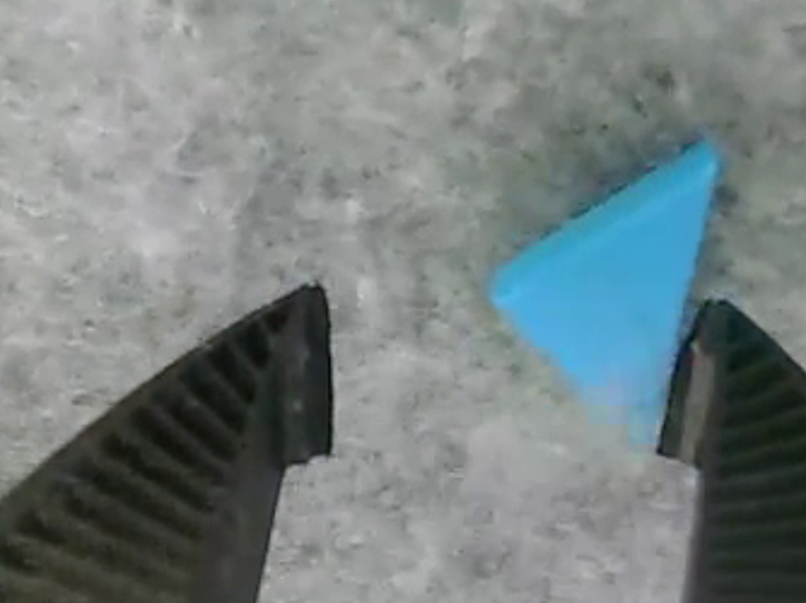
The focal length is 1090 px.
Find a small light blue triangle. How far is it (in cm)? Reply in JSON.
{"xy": [616, 273], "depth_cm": 13.9}
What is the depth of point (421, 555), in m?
0.180
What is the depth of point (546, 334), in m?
0.145
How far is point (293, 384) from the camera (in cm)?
11.4
